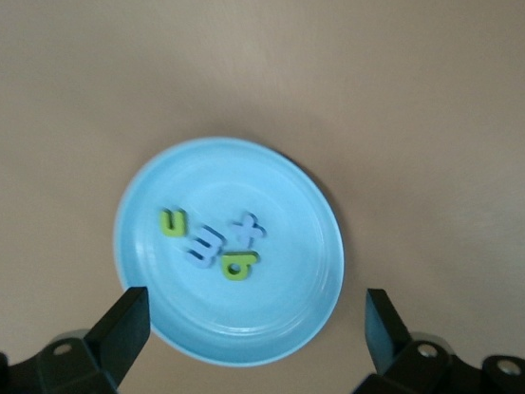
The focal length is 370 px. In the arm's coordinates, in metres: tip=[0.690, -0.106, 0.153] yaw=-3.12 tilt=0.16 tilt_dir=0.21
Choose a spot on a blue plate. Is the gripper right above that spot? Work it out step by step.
Blue plate: at (230, 234)
Spot straight below the gripper: (295, 223)
Gap right in the image ≈ -0.058 m
Gap up in the image ≈ -0.013 m
Image right, in the arm's axes = (cos(yaw), sin(yaw)) = (cos(-3.12), sin(-3.12)) = (-1.000, -0.022)
Image up, in the arm's axes = (-sin(yaw), cos(yaw)) = (0.022, -1.000)
Move = gap right * image right + gap up * image up = -0.058 * (-1.000, -0.022) + (-0.013) * (0.022, -1.000) = (0.058, 0.014) m
New position = tip + move = (0.690, -0.106) + (0.058, 0.014) = (0.748, -0.092) m
Length of the move = sqrt(0.058^2 + 0.014^2) = 0.060 m
Lined up (within 0.02 m)? 0.060 >= 0.02, so no
